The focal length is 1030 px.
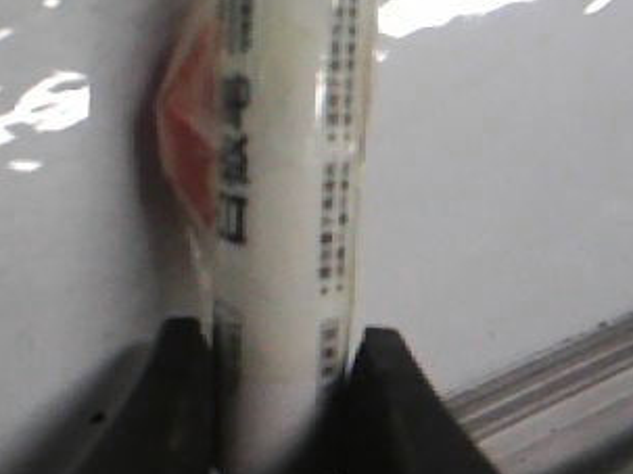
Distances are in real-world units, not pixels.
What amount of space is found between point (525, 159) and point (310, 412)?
7.4 cm

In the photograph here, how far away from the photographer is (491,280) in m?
0.167

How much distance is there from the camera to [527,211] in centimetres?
16.8

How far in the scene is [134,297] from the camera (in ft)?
0.440

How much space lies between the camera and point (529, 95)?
0.163 metres

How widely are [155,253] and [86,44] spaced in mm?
29

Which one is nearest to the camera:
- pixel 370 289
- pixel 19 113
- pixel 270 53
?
pixel 270 53

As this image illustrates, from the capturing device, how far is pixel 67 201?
126 mm

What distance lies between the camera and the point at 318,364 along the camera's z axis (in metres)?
0.105

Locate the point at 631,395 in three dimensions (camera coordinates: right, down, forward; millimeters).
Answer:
(53, 26, 181)

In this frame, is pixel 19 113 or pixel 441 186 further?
pixel 441 186

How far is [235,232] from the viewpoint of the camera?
0.102 meters

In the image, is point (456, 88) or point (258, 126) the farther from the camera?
point (456, 88)

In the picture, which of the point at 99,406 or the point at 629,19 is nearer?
the point at 99,406

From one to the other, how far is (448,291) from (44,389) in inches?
2.50

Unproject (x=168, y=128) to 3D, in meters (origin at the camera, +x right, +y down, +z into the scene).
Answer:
(-0.018, -0.013, 0.121)

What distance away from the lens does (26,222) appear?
0.408 feet

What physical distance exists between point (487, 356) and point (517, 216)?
2.3cm

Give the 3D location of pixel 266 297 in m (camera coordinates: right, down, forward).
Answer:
(-0.005, 0.006, 0.103)

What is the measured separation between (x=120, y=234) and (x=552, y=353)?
3.17 inches

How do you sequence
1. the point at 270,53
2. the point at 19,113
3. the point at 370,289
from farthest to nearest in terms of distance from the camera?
1. the point at 370,289
2. the point at 19,113
3. the point at 270,53

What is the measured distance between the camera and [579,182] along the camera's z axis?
173mm

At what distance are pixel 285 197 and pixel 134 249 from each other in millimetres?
39
